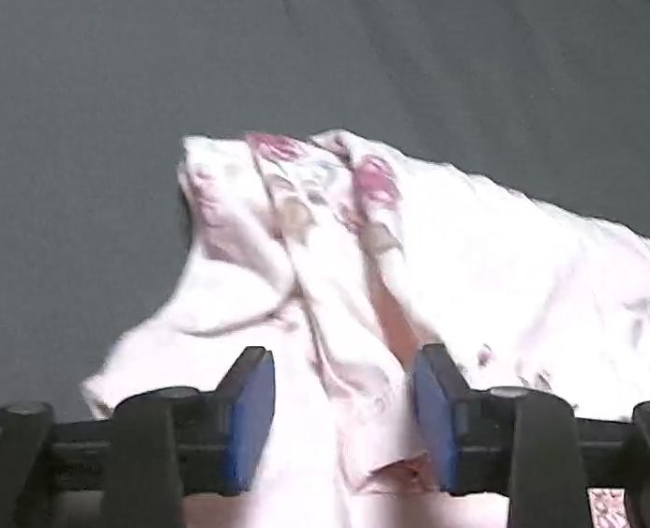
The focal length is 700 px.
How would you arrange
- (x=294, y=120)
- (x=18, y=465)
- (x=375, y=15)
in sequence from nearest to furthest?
1. (x=18, y=465)
2. (x=294, y=120)
3. (x=375, y=15)

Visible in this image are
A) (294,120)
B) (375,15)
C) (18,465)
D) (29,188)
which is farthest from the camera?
(375,15)

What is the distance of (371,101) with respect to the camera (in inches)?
12.07

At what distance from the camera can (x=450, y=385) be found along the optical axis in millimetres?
118

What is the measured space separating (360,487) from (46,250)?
104 millimetres

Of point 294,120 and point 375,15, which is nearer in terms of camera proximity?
point 294,120

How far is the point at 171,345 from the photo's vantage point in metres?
0.17

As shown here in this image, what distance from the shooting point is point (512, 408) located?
10.4cm

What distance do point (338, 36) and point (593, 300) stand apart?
0.17 m

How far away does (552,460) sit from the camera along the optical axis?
8.3 centimetres

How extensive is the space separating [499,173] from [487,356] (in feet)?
0.58

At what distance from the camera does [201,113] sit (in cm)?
24.2

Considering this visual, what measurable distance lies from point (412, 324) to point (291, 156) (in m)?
0.06

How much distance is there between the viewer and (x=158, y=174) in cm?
21.8

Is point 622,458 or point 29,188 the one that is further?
point 29,188

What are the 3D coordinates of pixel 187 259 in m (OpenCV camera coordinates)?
(-0.042, -0.001, 0.209)

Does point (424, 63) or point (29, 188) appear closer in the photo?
point (29, 188)

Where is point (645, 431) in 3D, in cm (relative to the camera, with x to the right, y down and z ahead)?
(4.4, 2.4, 8.7)

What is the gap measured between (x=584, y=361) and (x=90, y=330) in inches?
5.84

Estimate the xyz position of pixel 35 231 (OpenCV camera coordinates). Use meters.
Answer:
(-0.080, -0.008, 0.183)

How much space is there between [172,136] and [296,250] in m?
0.08

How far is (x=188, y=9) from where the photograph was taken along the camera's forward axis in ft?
0.87

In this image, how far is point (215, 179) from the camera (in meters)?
0.19
